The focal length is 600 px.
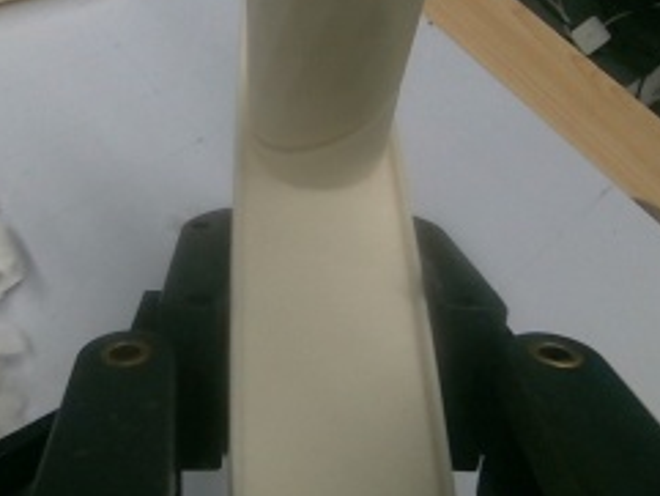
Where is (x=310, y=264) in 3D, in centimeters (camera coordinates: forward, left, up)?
(8.8, 0.3, -0.2)

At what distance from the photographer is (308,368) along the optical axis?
3.09 inches

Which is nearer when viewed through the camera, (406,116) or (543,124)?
(406,116)

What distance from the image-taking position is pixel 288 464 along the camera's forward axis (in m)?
0.071

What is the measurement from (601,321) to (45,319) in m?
0.211

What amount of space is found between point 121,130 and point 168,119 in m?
0.020

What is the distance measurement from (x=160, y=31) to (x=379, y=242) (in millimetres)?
210

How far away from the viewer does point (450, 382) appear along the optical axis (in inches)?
3.24

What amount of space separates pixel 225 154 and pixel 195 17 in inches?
3.12

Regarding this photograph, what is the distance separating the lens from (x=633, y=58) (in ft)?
5.096

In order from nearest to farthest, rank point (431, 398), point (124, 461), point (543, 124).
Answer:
point (124, 461) < point (431, 398) < point (543, 124)

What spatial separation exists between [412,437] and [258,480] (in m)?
0.019

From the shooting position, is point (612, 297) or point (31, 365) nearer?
point (31, 365)

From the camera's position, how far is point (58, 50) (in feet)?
0.774

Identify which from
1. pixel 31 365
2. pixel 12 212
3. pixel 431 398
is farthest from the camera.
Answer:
pixel 12 212

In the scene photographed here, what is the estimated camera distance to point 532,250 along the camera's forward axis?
260mm

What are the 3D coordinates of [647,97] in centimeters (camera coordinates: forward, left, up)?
(150.5, -74.7, 35.9)

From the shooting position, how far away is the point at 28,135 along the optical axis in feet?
0.697

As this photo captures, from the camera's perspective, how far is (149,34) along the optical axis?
0.256 metres

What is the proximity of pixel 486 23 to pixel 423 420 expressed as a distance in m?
0.336

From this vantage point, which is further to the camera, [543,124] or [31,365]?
[543,124]

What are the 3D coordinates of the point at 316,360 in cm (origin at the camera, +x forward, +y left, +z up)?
(7.9, 0.2, -1.5)

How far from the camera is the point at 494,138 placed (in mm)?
287
